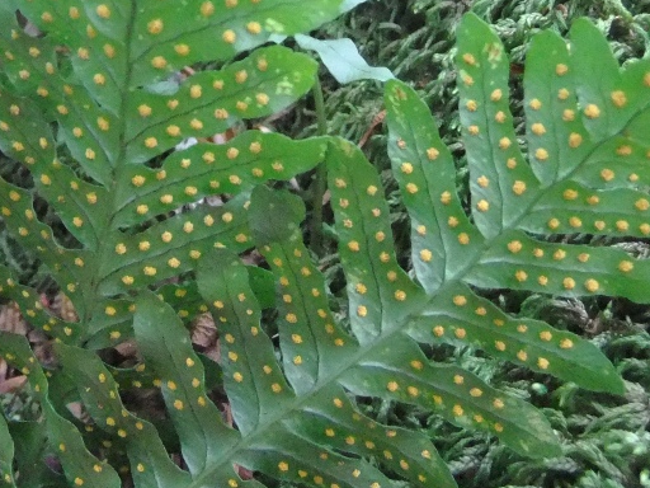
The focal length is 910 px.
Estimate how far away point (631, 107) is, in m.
0.135
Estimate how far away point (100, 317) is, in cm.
17.5
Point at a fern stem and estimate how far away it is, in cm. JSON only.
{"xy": [319, 174], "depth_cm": 19.8}
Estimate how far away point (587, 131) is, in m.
0.139
